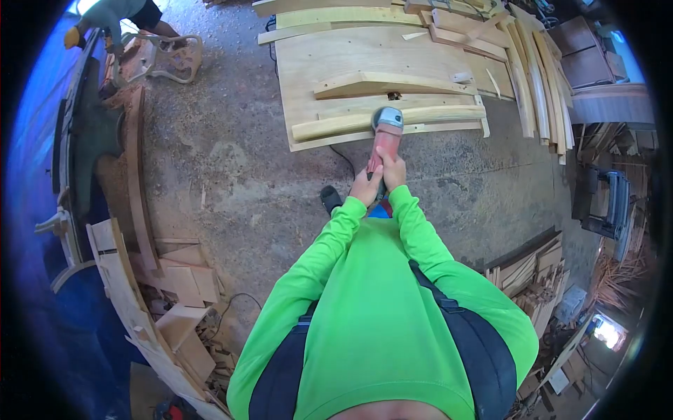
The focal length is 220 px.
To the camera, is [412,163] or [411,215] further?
[412,163]

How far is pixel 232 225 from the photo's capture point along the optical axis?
146.8 cm

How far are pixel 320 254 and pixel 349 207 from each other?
0.123 metres

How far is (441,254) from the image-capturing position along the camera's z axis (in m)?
0.407

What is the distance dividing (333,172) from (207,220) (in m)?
1.033

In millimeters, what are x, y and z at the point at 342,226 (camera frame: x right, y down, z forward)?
(16, 50, 469)

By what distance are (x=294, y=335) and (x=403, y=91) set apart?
692 mm

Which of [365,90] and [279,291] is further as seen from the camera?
[365,90]

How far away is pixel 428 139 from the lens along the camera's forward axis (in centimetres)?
138.2

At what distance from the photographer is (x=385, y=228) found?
551mm

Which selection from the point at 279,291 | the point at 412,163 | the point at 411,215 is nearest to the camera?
the point at 279,291

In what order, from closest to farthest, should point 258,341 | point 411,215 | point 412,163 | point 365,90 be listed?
1. point 258,341
2. point 411,215
3. point 365,90
4. point 412,163

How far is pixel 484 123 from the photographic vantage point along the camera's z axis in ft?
2.035

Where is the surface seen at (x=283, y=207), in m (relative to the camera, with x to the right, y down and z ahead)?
(-0.353, 0.032, 1.452)

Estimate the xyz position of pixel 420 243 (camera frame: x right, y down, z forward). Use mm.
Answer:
(184, 87, 431)

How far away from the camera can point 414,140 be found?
4.554ft

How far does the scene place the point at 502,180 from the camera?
1.396 metres

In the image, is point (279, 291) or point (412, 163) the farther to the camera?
point (412, 163)

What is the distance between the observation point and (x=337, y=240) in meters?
0.462

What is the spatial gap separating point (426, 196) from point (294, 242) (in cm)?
99.0

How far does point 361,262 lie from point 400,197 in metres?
0.185

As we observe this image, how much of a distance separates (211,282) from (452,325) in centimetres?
173.3

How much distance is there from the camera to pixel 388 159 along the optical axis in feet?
1.607
